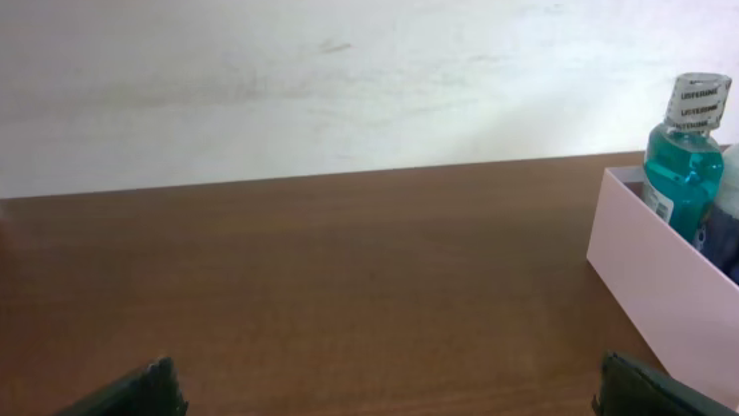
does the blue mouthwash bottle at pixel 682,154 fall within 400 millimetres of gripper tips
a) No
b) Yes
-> b
